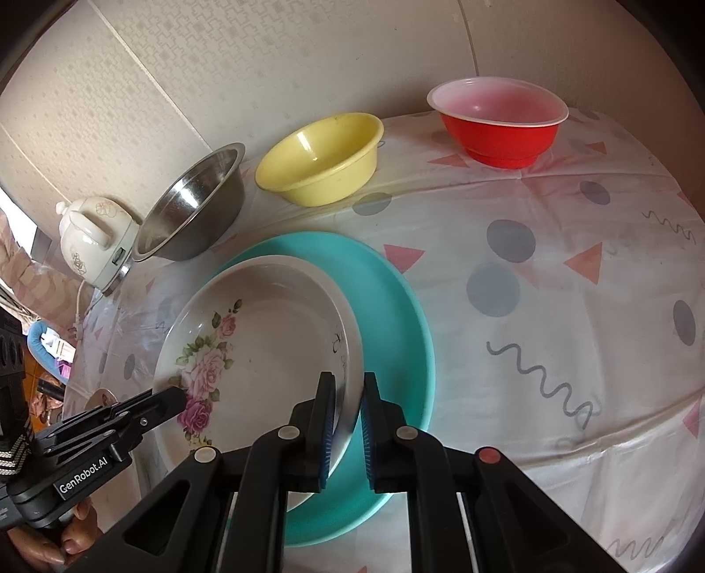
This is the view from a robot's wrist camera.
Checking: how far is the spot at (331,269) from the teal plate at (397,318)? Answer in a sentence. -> The 3D distance between the spot at (331,269) and the teal plate at (397,318) comes to 0.056 m.
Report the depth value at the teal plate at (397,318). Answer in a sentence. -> The depth of the teal plate at (397,318) is 0.140 m.
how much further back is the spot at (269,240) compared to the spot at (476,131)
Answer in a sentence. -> In this image, the spot at (269,240) is behind the spot at (476,131) by roughly 0.061 m.
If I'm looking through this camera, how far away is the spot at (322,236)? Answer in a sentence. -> The estimated depth of the spot at (322,236) from the camera is 0.180 m.
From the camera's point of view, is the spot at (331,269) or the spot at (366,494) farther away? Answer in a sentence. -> Between the spot at (366,494) and the spot at (331,269), the object deeper in the scene is the spot at (331,269).
